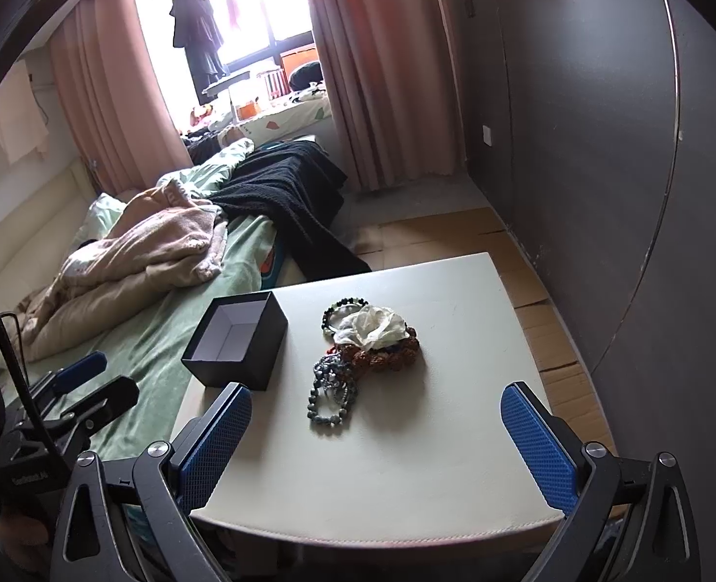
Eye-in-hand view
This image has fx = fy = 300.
Query: Which of point <594, 232> and point <330, 126> is at the front, depth-wise?
Result: Point <594, 232>
Query: Guess how far point <534, 313> is from the lens. In centimeters, please. A rough figure will do. Don't use digits.
Result: Eighty-one centimetres
Query: What's the depth to point <285, 225> (centimeters)? A rough figure will do. Don't use digits.
Result: Eighty-two centimetres
Query: camera to point <204, 452> distance pls
In centimeters, please. A rough figure will do. Don't use digits.
Result: Seven centimetres
Query: What depth would a depth sensor at the camera report for point <447, 370> (centimeters)? A rough figure will do. Don't use digits.
Result: Twenty-nine centimetres
